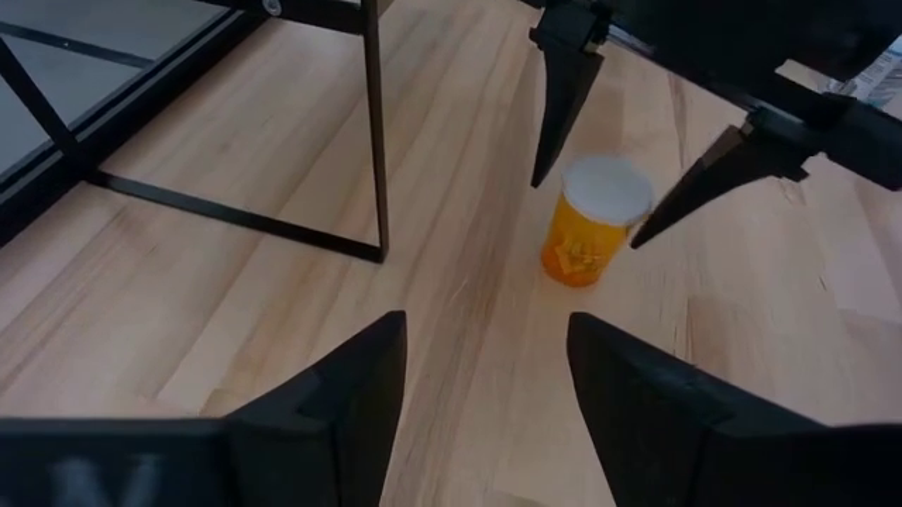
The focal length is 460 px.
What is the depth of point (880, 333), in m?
0.27
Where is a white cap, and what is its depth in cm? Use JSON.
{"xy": [609, 192], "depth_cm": 22.8}
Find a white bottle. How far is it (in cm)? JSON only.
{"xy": [875, 85], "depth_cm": 39.8}
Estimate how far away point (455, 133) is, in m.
0.35
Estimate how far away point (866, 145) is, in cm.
16.3
